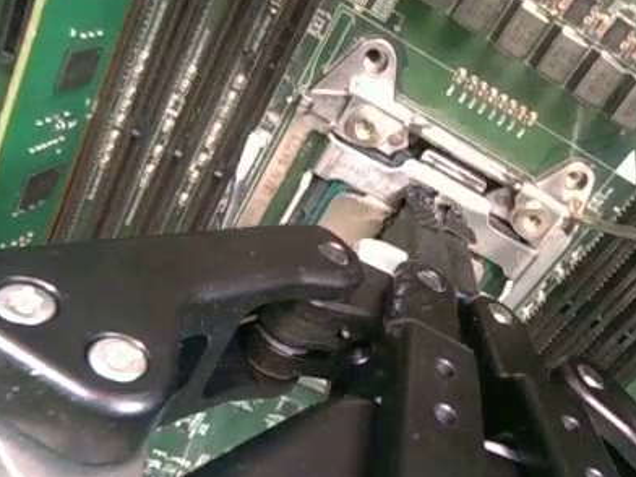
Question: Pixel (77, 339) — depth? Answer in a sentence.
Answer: From the lens, pixel (77, 339) is about 7.0 centimeters away.

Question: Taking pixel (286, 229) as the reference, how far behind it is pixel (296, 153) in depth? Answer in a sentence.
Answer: Relative to pixel (286, 229), pixel (296, 153) is further back by 4.1 centimeters.

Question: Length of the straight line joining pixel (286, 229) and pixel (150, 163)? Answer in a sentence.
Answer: Between pixel (286, 229) and pixel (150, 163), the distance is 5.9 centimeters.

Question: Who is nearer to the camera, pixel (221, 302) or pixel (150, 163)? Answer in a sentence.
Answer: Of pixel (221, 302) and pixel (150, 163), the shallower in depth is pixel (221, 302).

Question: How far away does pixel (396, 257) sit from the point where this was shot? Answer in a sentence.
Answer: The depth at pixel (396, 257) is 13.0 centimeters.

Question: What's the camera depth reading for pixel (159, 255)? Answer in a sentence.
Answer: In camera coordinates, pixel (159, 255) has a depth of 9.0 centimeters.

